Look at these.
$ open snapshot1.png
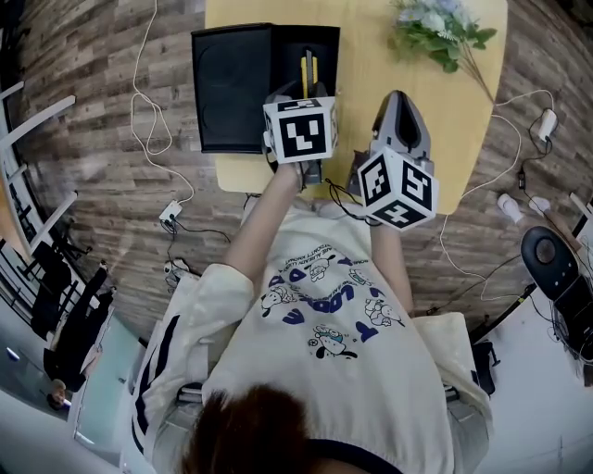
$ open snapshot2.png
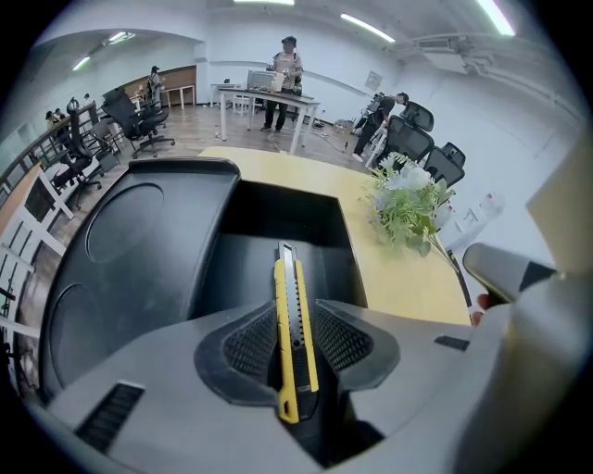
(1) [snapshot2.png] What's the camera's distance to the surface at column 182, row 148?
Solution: 1.43 m.
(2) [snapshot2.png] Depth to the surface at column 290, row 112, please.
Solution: It's 3.12 m away.
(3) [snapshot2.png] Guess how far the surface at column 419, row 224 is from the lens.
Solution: Close to 0.21 m.
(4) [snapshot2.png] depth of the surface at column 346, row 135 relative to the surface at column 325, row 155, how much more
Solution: The surface at column 346, row 135 is farther by 1.44 m.
